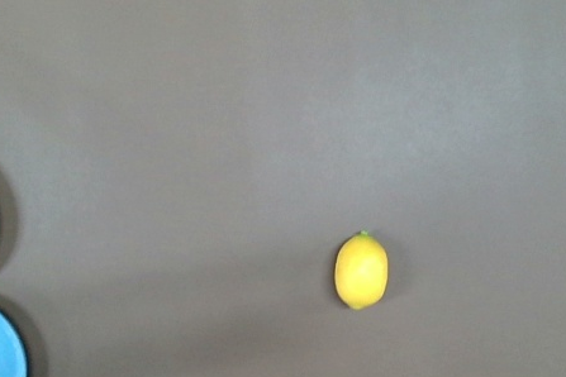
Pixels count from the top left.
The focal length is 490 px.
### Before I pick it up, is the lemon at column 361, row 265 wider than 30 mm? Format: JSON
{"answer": true}

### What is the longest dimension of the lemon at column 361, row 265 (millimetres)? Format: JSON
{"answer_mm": 89}

